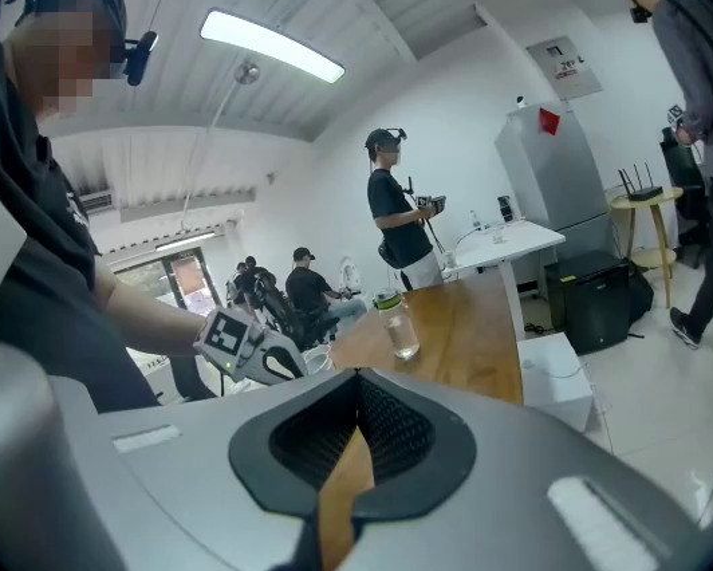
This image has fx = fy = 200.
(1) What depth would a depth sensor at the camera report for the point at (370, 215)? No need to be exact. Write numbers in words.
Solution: Two hundred thirty-six centimetres.
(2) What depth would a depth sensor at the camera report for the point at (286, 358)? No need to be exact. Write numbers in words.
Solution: Thirty-five centimetres.
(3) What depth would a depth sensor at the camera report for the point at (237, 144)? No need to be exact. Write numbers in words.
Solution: Two hundred three centimetres.
